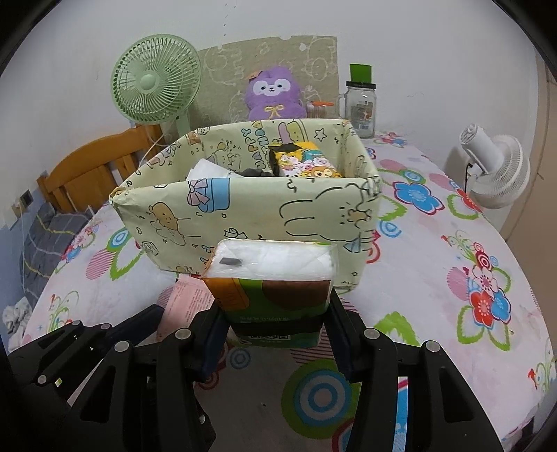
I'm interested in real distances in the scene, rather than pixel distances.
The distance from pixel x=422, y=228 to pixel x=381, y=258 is 7.9 cm.
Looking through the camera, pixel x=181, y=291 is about 14.5 cm away.
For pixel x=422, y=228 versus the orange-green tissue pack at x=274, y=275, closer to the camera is the orange-green tissue pack at x=274, y=275.
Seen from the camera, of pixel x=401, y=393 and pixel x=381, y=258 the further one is pixel x=381, y=258.
